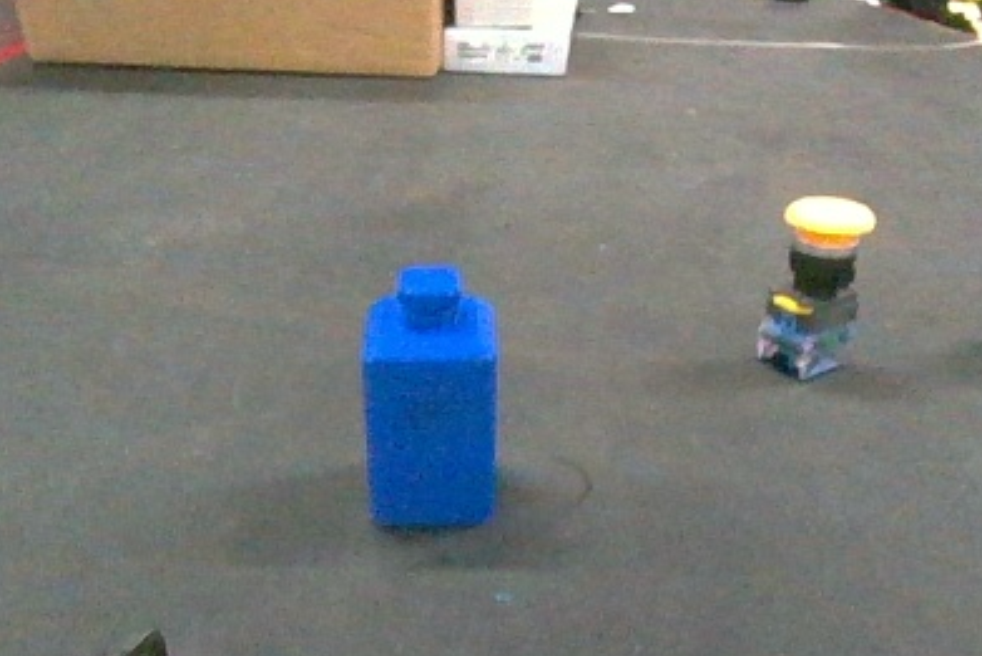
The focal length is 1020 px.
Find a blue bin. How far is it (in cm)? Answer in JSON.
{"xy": [428, 333], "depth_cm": 35.9}
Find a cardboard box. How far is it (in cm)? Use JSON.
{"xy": [470, 49], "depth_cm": 115.9}
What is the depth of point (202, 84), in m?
1.073
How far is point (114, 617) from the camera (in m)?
0.338
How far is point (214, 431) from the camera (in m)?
0.442
